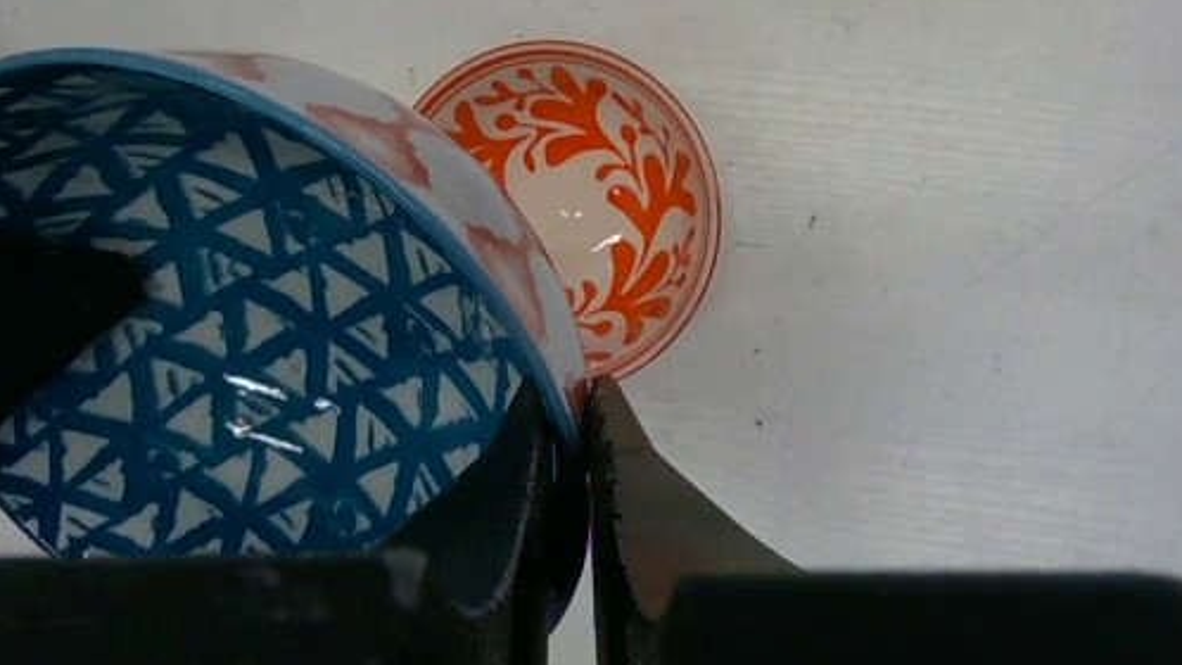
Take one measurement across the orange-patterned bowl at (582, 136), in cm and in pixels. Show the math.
True span ≈ 10.3 cm
Edge pixels: (510, 46), (689, 317)
Apparent span = √((689 - 510)² + (317 - 46)²) = 325 px
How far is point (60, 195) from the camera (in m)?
0.15
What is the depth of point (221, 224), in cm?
17.0
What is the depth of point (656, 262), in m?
0.33
